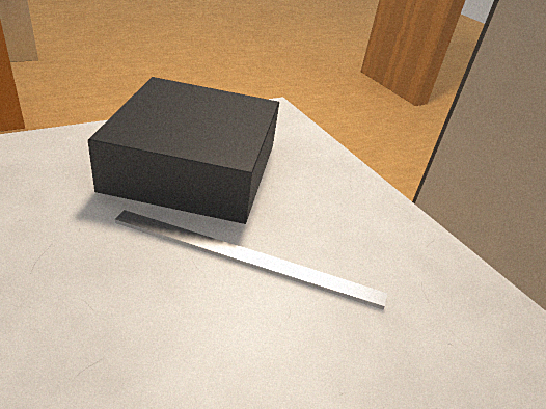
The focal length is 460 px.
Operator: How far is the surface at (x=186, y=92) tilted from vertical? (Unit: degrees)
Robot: 90 degrees
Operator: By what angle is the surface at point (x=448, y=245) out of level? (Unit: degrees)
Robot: 0 degrees
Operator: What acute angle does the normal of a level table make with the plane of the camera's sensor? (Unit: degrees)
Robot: 36 degrees
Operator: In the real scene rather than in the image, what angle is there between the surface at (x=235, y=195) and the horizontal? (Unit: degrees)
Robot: 90 degrees
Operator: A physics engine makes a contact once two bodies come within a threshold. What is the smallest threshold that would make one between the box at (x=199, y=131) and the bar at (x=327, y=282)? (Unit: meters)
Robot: 0.016 meters
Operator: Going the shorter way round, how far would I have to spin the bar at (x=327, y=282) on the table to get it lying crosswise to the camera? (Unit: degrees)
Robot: 17 degrees
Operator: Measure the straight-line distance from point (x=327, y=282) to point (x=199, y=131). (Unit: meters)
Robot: 0.150 meters
